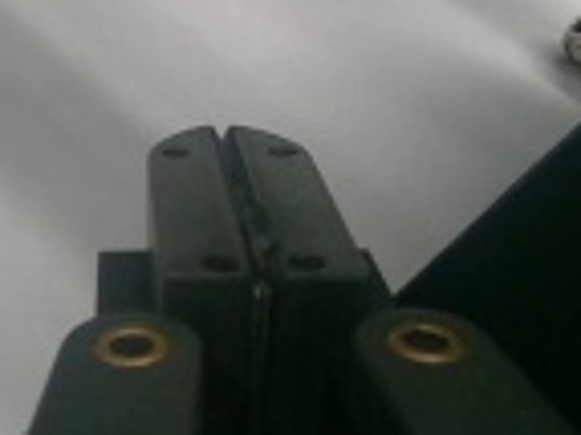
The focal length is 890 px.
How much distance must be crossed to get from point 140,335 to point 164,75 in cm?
8.7

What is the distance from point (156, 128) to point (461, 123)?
0.052 meters

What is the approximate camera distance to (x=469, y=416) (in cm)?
6.4

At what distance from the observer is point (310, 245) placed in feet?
0.271

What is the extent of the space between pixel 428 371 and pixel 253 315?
1.7cm

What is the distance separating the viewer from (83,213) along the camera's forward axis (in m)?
0.134

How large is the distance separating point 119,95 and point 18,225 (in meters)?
0.030

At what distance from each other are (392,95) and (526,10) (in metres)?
0.037

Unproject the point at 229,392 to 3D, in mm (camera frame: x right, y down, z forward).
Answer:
(-6, 15, 79)

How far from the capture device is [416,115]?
15.6cm

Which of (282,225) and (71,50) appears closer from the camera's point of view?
(282,225)

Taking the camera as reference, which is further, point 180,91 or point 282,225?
point 180,91

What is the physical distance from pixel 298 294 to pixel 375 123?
7.9cm

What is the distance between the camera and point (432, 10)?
6.69 inches

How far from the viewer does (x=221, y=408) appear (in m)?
0.080

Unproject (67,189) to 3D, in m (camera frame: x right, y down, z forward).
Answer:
(-0.035, -0.004, 0.135)

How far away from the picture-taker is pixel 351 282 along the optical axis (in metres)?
0.079

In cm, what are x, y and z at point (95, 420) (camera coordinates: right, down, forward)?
(-1.3, 1.4, 6.1)

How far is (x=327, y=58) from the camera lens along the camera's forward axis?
0.521ft

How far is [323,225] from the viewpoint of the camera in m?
0.087
